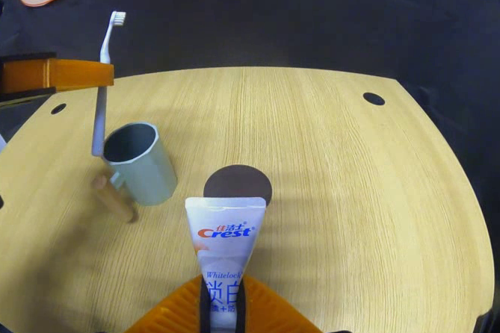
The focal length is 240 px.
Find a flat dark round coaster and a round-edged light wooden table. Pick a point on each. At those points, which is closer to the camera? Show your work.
Flat dark round coaster: pixel (238, 184), depth ≈ 33.2 cm
Round-edged light wooden table: pixel (374, 216), depth ≈ 26.3 cm
Comparison: 26.3 < 33.2
Answer: round-edged light wooden table
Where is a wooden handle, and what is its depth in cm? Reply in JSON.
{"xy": [113, 199], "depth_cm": 27.5}
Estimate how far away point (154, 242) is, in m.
0.292
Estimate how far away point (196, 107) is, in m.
0.477
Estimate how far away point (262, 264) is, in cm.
25.4
